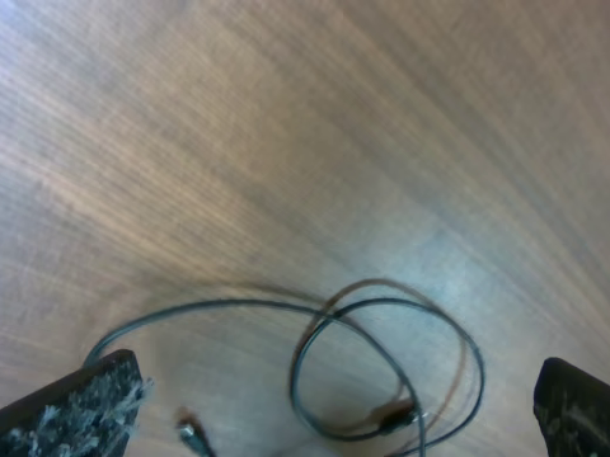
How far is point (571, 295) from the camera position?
0.961 feet

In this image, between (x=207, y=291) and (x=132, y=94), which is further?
(x=207, y=291)

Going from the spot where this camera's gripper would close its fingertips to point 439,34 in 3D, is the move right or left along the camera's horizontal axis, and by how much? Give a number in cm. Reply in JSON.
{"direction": "right", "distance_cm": 5.6}

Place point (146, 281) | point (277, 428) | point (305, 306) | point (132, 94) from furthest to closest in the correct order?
point (277, 428)
point (305, 306)
point (146, 281)
point (132, 94)

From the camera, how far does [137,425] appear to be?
0.219 metres

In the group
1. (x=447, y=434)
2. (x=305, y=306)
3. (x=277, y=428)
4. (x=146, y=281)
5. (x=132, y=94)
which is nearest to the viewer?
(x=132, y=94)

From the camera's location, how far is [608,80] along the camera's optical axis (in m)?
0.231

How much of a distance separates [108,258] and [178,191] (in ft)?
0.137

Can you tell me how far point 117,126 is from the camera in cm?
16.7

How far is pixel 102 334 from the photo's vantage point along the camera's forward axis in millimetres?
196

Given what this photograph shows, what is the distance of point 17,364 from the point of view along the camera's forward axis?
0.623 feet

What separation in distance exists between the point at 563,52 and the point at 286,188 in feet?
0.563

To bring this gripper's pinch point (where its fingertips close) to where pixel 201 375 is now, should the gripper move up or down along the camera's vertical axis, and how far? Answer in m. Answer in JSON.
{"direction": "down", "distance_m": 0.043}

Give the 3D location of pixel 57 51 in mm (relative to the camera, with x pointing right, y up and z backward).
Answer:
(-87, 63, -153)

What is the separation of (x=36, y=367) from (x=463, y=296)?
231 mm

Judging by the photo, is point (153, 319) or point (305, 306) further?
point (305, 306)

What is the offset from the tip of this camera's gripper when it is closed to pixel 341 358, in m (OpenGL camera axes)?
(0.014, -0.044, -0.150)

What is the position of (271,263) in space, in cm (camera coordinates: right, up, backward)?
(-1.6, -1.7, -20.8)

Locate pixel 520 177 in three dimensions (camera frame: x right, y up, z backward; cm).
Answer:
(13.0, 3.1, -23.7)

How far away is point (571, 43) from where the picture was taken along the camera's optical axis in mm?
214

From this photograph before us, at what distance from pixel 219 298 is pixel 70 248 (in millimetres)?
67

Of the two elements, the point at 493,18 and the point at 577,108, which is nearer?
the point at 493,18

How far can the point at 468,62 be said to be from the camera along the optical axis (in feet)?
0.656

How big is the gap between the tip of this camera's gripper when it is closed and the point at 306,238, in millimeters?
118

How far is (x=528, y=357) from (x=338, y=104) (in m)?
0.250

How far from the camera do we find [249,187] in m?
0.191

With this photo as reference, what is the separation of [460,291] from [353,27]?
0.169 m
